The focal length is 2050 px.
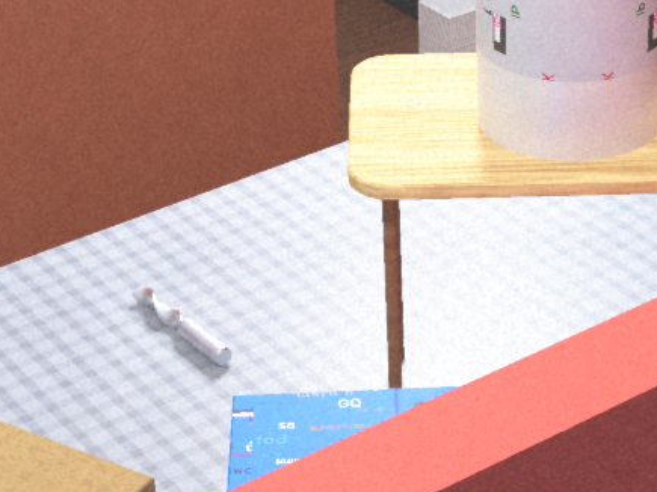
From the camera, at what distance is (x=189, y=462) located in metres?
1.03

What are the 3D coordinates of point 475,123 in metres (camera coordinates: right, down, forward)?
(0.068, -0.057, 0.954)

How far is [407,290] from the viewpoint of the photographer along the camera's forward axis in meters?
1.16

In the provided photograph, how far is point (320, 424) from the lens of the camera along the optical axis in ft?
2.51

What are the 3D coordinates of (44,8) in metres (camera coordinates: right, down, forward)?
(-0.202, -0.170, 1.475)

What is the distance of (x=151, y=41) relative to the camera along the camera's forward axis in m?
1.54

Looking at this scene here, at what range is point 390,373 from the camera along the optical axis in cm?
97.4

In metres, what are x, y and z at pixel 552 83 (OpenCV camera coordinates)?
(0.098, -0.072, 0.901)

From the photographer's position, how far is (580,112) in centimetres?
90.6

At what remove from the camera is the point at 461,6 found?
9.627ft

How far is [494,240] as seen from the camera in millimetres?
1197

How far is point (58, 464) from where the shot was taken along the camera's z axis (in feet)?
3.05

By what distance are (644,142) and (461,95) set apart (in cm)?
9.8
